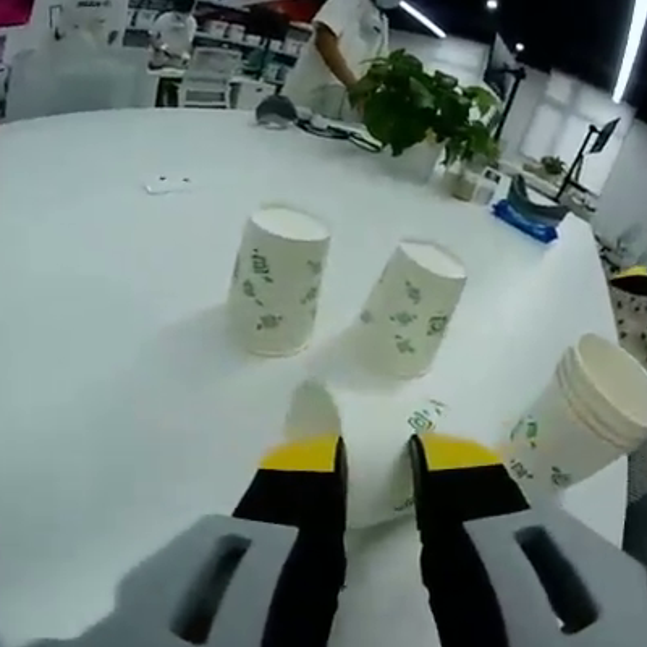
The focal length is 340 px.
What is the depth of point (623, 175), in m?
4.206
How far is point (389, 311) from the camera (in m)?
0.229
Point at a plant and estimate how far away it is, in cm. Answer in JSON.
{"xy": [408, 104], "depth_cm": 67.8}
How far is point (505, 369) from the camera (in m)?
0.291
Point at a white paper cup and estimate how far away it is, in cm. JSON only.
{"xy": [282, 254], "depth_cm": 18.8}
